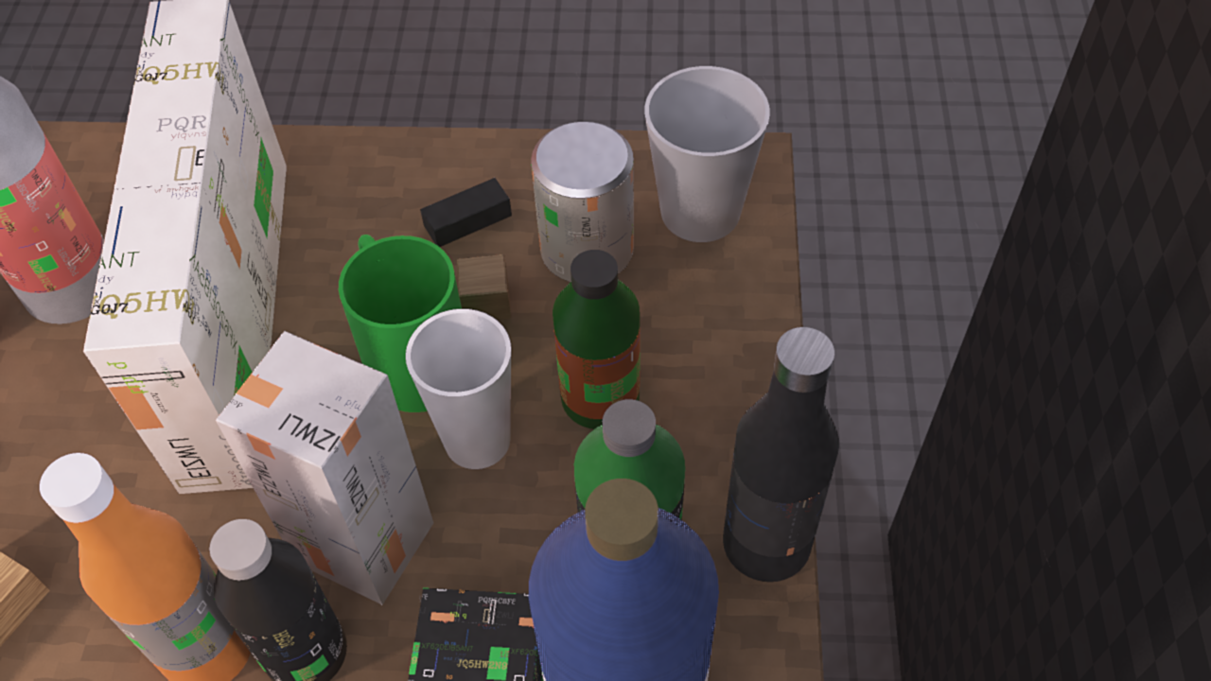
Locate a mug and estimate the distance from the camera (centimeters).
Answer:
(395, 297), 90.0 centimeters

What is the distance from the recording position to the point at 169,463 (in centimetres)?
82.5

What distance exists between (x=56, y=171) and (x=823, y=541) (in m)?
1.152

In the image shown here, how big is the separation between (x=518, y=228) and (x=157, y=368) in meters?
0.342

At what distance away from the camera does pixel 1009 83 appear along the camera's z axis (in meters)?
2.189

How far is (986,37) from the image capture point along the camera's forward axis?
2.258 meters

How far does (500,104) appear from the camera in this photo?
7.179 ft

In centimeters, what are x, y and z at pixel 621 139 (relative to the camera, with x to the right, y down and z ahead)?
(1.1, -14.6, 89.3)

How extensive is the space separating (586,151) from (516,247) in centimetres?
12.5

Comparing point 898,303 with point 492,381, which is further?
point 898,303

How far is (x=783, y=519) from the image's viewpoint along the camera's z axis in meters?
0.737

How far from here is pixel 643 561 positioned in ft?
1.682

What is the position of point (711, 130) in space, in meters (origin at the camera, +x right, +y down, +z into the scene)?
(0.084, -0.166, 0.968)

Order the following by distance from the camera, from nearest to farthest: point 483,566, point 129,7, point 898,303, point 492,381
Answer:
point 492,381 → point 483,566 → point 898,303 → point 129,7

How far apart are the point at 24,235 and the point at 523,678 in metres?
0.475

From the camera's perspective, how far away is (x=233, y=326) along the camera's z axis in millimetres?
830

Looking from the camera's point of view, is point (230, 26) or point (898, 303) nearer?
point (230, 26)

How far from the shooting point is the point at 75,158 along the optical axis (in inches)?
41.14
